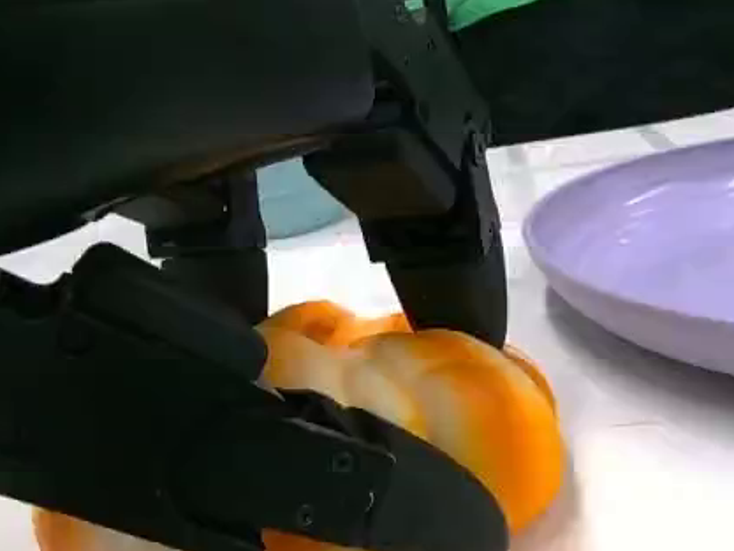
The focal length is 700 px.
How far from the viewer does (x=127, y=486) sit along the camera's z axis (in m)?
0.09

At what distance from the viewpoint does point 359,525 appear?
96 millimetres

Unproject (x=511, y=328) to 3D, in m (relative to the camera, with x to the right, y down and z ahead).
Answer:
(0.049, 0.018, 0.235)

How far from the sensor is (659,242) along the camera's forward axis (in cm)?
26.3

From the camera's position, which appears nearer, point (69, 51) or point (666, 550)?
point (69, 51)

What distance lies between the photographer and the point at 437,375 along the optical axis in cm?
13.2

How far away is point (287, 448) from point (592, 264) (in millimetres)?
183

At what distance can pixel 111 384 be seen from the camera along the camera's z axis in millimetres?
84

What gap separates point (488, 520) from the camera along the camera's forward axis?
0.11 metres

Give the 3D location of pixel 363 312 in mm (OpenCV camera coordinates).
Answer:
(-1, 15, 270)

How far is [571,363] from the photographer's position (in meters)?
0.21

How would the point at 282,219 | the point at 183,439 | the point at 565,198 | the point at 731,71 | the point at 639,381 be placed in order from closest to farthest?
the point at 183,439 → the point at 639,381 → the point at 565,198 → the point at 282,219 → the point at 731,71

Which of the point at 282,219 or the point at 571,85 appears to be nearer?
the point at 282,219

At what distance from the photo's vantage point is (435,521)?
10.2 cm

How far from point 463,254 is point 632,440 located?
6.8 centimetres

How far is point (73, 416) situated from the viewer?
83mm

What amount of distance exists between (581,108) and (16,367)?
0.77 m

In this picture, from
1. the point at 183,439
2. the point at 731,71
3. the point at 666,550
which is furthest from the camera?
the point at 731,71

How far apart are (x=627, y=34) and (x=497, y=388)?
708 millimetres

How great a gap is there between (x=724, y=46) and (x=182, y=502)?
2.581ft

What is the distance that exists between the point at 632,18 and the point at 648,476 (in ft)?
2.27

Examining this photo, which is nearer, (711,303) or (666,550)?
(666,550)

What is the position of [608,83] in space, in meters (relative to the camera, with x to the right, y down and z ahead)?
(0.262, -0.209, 0.753)
